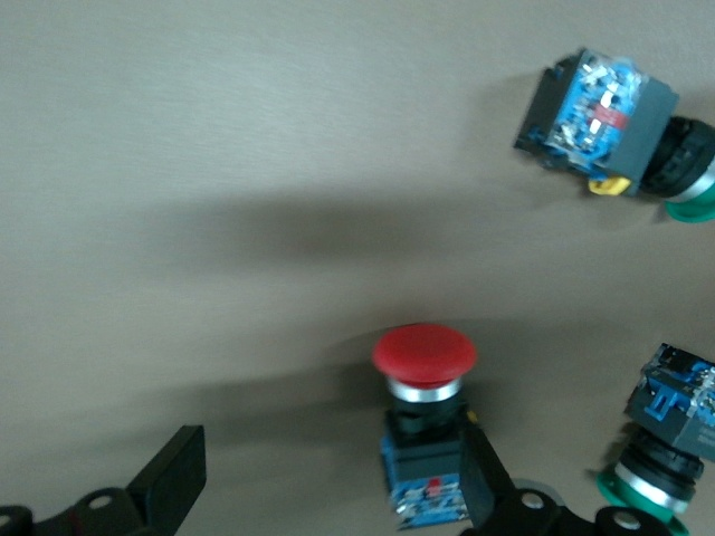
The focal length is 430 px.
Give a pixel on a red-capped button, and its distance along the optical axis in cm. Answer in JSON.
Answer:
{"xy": [425, 355], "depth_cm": 16.4}

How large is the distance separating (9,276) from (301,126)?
125 mm

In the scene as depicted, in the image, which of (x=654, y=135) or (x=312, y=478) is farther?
(x=312, y=478)

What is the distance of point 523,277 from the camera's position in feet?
0.619

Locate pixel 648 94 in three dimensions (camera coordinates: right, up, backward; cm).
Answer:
(10.0, 6.2, -14.9)

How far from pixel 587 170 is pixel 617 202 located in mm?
39

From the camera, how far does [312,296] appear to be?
179mm

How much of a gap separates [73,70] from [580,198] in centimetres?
20.1

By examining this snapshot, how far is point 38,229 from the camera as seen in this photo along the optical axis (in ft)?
0.528

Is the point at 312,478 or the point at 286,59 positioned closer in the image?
the point at 286,59

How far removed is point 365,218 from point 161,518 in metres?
0.120

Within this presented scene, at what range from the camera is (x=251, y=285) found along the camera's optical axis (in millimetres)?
175

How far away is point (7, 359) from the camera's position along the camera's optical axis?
17.0cm

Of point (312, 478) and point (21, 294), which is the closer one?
point (21, 294)

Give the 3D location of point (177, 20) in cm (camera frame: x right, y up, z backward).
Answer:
(-6.5, 8.9, -15.1)

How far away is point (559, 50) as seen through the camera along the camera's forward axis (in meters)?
0.169

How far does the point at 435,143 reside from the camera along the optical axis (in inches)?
6.74

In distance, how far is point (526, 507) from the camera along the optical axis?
0.333 ft
